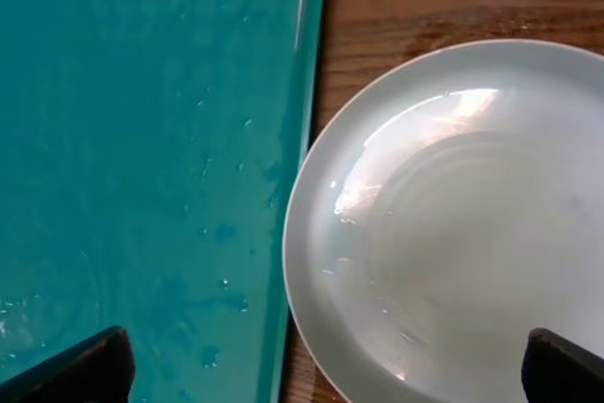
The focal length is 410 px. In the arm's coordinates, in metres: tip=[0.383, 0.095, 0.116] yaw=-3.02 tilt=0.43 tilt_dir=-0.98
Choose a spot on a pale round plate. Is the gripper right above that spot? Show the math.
Pale round plate: at (510, 208)
Where the gripper would land: (372, 258)
Error right in the picture ≈ 0.064 m
Error up in the picture ≈ 0.026 m
Picture right, in the arm's axes = (cos(yaw), sin(yaw)) = (cos(-3.02), sin(-3.02)) = (-0.993, -0.121)
Picture up, in the arm's axes = (-sin(yaw), cos(yaw)) = (0.121, -0.993)
Move = error right * picture right + error up * picture up = 0.064 * (-0.993, -0.121) + 0.026 * (0.121, -0.993) = (-0.060, -0.034) m
Target = tip + move = (0.383, 0.095) + (-0.060, -0.034) = (0.323, 0.061) m
Distance to move = sqrt((-0.060)^2 + (-0.034)^2) = 0.069 m
Lined up (within 0.02 m)? 0.069 >= 0.02, so no
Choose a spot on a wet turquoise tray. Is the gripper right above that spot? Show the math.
Wet turquoise tray: at (121, 82)
Where the gripper would land: (372, 258)
Error right in the picture ≈ -0.151 m
Error up in the picture ≈ 0.097 m
Picture right, in the arm's axes = (cos(yaw), sin(yaw)) = (cos(-3.02), sin(-3.02)) = (-0.993, -0.121)
Picture up, in the arm's axes = (-sin(yaw), cos(yaw)) = (0.121, -0.993)
Move = error right * picture right + error up * picture up = -0.151 * (-0.993, -0.121) + 0.097 * (0.121, -0.993) = (0.162, -0.078) m
Target = tip + move = (0.383, 0.095) + (0.162, -0.078) = (0.545, 0.017) m
Distance to move = sqrt(0.162^2 + (-0.078)^2) = 0.180 m
Lined up (within 0.02 m)? 0.180 >= 0.02, so no
